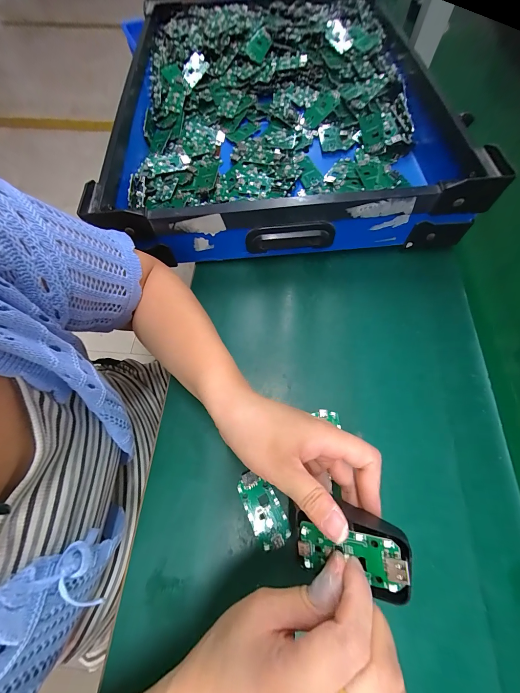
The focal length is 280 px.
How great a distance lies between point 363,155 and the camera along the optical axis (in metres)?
0.419

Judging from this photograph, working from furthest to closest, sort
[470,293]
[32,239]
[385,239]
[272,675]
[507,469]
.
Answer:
[470,293] → [385,239] → [507,469] → [32,239] → [272,675]

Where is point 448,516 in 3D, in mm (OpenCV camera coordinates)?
(169, 152, 254)

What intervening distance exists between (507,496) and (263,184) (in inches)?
18.30

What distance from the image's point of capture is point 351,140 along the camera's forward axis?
1.468 feet

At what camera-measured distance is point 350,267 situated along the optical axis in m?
0.360

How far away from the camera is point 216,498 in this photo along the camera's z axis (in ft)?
0.861

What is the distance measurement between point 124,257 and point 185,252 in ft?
0.342

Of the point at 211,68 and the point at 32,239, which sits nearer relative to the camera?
the point at 32,239

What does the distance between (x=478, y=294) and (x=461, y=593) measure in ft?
3.877

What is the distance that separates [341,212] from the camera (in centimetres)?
30.3

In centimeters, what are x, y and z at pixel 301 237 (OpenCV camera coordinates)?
(5.0, -13.0, 32.8)

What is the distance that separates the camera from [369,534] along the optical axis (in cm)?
17.3

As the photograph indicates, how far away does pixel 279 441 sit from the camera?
17.9 centimetres

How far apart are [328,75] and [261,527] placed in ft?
2.379

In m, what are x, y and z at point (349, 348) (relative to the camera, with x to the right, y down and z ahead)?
(0.104, 0.001, 0.324)

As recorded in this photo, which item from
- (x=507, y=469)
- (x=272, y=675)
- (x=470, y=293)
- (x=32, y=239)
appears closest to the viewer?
(x=272, y=675)

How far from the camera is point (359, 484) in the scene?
0.637 ft

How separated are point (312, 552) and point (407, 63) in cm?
73.2

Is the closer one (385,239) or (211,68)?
(385,239)

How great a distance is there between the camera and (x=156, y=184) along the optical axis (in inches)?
15.75

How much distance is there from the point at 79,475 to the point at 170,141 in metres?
0.507

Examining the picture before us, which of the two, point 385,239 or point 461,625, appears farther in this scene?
point 385,239
